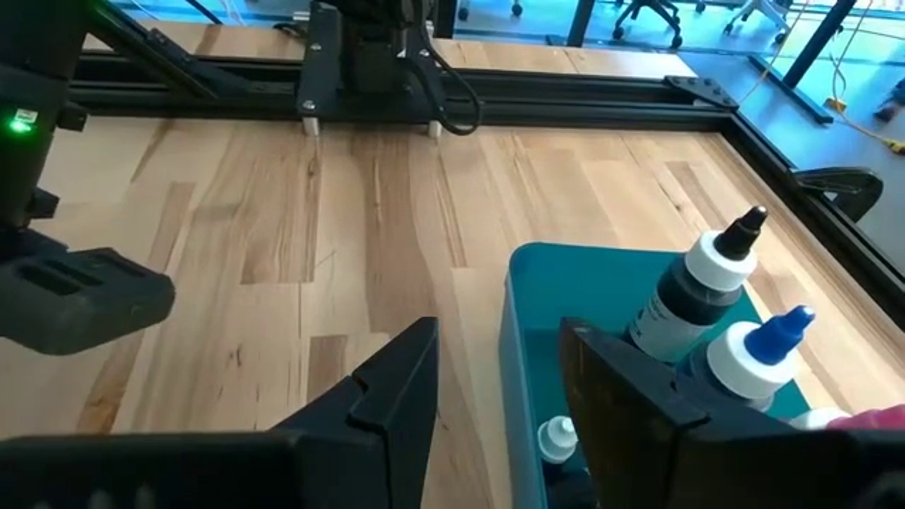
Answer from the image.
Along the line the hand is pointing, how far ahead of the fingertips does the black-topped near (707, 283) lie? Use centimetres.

9.8 centimetres.

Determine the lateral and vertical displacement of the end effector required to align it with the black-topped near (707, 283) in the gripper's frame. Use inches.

It's 4.1 inches right and 1.2 inches down in the gripper's frame.

